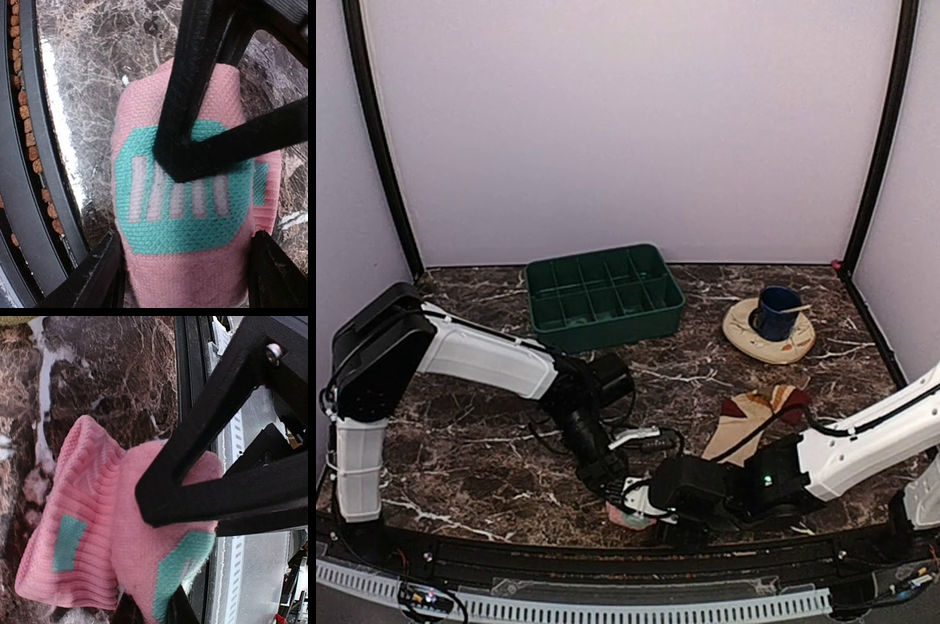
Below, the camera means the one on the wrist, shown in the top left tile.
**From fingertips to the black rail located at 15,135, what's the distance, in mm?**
99mm

